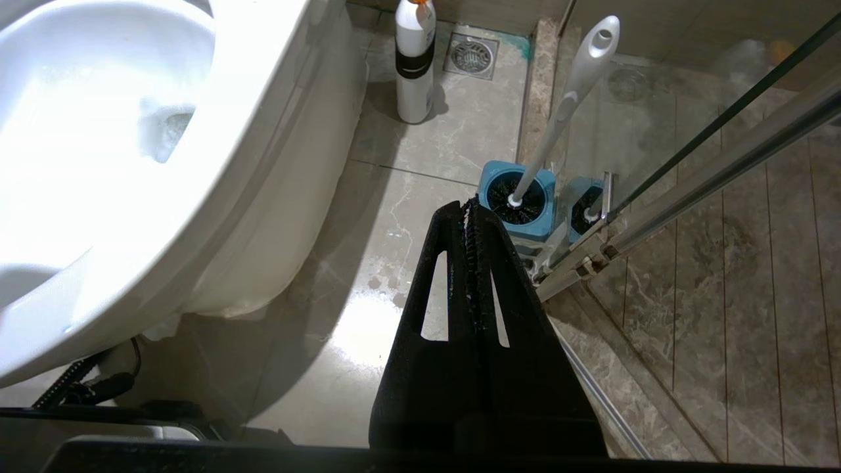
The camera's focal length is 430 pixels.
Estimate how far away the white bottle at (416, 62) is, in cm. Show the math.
Real size: about 5.8 cm
Opposite edges: (395, 62), (432, 62)
Apparent size = 432 - 395 = 37 px
Depth = focal length * real size / apparent size = 430 * 5.8 / 37 = 67.4 cm
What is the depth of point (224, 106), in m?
0.336
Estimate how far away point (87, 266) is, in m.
0.289
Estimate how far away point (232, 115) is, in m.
0.334
